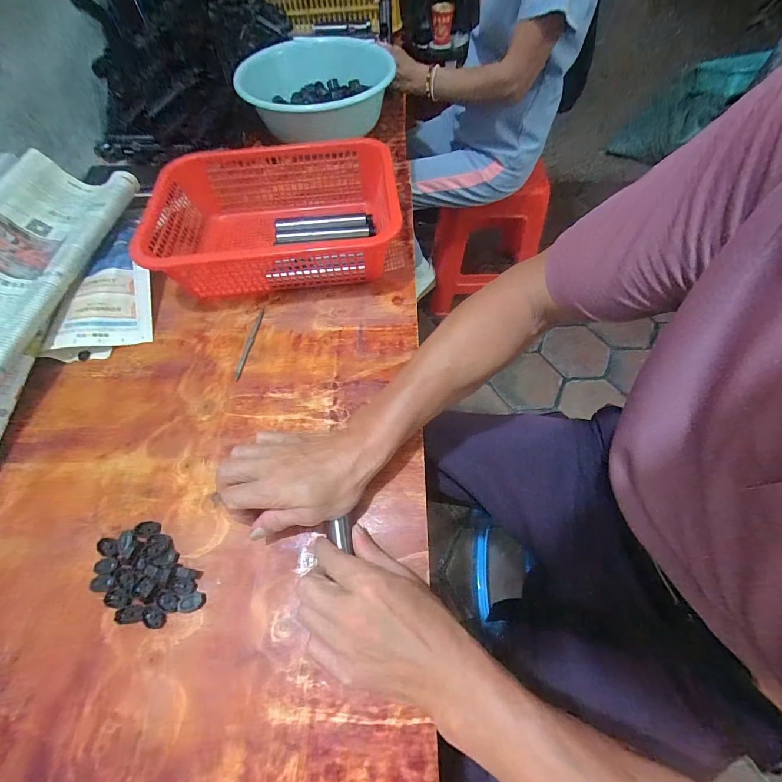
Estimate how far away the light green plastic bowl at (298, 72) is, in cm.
70.7
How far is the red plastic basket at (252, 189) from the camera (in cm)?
52.2
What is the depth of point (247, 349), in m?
0.458
